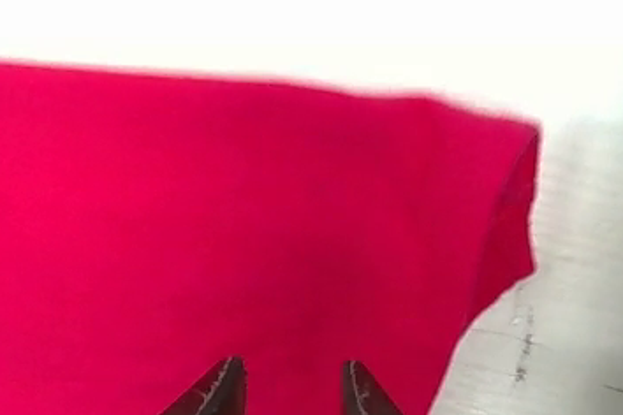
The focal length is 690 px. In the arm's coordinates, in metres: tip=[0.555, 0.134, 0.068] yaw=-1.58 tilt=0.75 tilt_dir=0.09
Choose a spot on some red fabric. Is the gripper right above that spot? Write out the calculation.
Red fabric: at (7, 254)
Spot straight below the gripper: (315, 331)
Gap right in the image ≈ -0.093 m
Gap up in the image ≈ 0.022 m
Image right, in the arm's axes = (cos(yaw), sin(yaw)) = (cos(-1.58), sin(-1.58)) = (-0.009, -1.000)
Image up, in the arm's axes = (-sin(yaw), cos(yaw)) = (1.000, -0.009)
Move = gap right × image right + gap up × image up = -0.093 × (-0.009, -1.000) + 0.022 × (1.000, -0.009) = (0.023, 0.093) m
Target = tip + move = (0.555, 0.134) + (0.023, 0.093) = (0.578, 0.227) m
Distance to move = √(0.023² + 0.093²) = 0.096 m
Lined up (within 0.02 m)? 0.096 ≥ 0.02, so no
